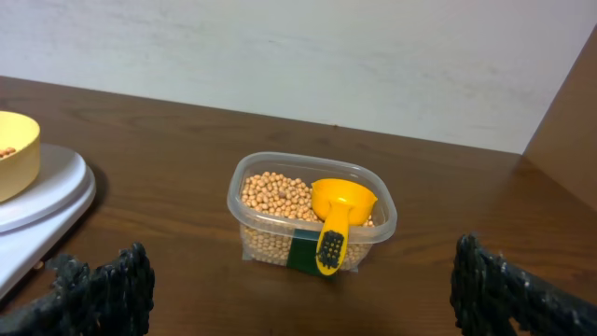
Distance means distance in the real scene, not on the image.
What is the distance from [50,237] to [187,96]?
38.5 cm

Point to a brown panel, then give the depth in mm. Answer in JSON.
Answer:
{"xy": [564, 132], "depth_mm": 596}

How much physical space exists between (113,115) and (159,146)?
0.447 ft

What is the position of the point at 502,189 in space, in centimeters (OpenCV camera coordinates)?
(35.7, 4.1, 51.8)

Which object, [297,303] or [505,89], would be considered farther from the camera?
[505,89]

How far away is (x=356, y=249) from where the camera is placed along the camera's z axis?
10.69 inches

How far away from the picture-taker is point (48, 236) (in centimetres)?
26.0

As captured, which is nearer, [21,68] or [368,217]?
[368,217]

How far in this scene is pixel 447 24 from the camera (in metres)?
0.545

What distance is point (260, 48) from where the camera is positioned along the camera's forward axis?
55.0 cm

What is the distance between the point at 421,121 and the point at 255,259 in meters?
0.494

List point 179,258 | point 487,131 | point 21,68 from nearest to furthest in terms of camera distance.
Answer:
point 179,258 → point 21,68 → point 487,131

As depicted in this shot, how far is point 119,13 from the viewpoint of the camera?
513 mm

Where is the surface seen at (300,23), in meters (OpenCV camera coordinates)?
(0.009, -0.251, 0.532)

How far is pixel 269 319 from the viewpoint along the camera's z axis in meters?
0.251

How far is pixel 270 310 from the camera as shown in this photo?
0.258m

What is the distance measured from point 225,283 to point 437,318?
19.8cm

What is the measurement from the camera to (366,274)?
0.307m
